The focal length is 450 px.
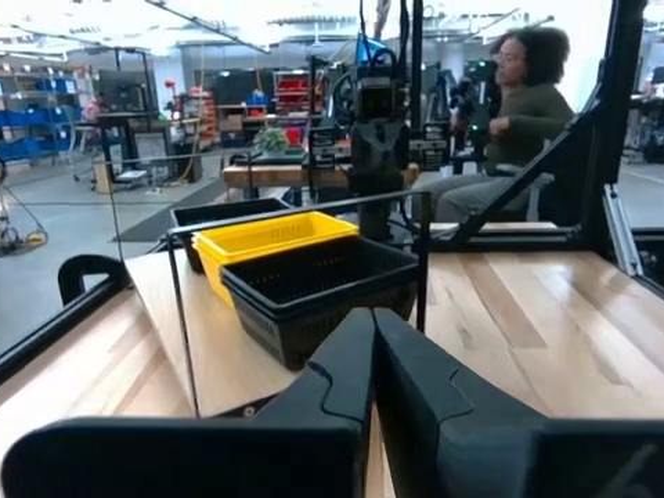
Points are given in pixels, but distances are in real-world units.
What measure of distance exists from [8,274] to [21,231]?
947 millimetres

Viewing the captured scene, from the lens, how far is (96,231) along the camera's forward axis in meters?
3.872

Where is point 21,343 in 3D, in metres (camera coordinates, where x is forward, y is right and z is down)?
(0.467, -0.325, 0.099)

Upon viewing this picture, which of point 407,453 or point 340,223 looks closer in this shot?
point 407,453

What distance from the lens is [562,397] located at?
379 millimetres

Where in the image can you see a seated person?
(530, 112)

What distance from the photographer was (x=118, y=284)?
63.0 centimetres

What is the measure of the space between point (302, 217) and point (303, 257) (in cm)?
12.0

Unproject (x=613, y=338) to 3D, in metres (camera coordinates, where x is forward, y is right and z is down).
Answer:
(0.467, 0.299, 0.095)

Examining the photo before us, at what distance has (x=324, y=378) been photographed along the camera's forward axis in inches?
2.71

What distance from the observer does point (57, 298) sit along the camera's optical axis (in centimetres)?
267.8

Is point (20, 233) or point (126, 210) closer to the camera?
point (20, 233)

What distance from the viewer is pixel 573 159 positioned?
2.409ft

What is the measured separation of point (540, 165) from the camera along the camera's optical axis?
688 millimetres

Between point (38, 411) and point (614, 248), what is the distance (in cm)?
75.6

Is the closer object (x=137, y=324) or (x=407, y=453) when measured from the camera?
(x=407, y=453)

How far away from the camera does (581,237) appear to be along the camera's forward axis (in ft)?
2.340
